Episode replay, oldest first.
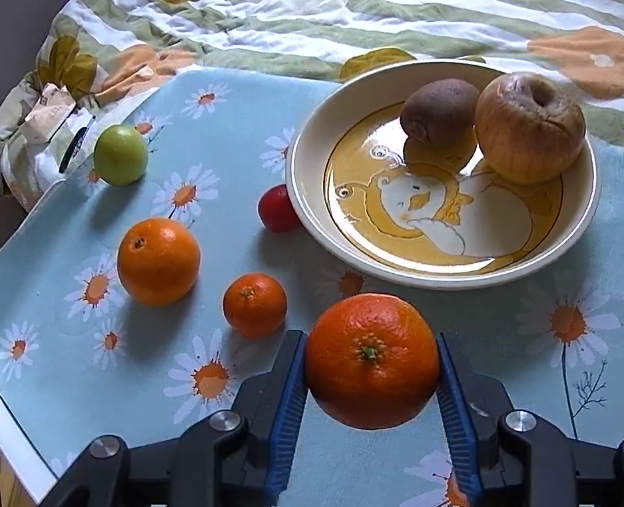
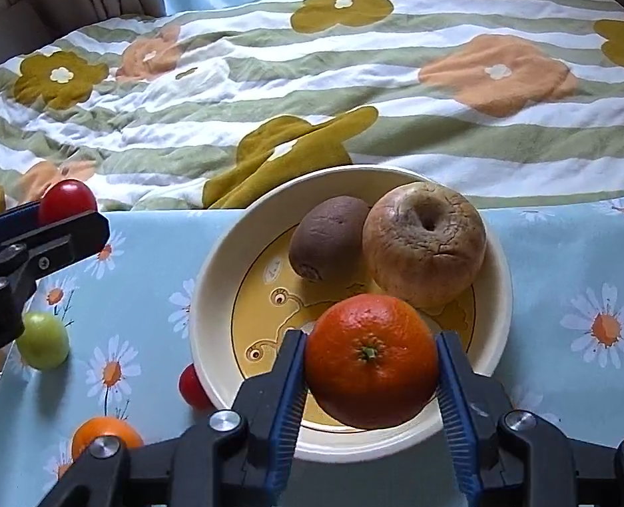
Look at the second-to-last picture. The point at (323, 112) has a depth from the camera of 28.4 centimeters.
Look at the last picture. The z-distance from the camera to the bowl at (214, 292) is 27.8 centimeters.
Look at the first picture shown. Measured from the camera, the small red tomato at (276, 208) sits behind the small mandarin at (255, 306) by 4.1 centimeters.
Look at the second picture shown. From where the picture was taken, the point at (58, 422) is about 28.3 centimeters away.
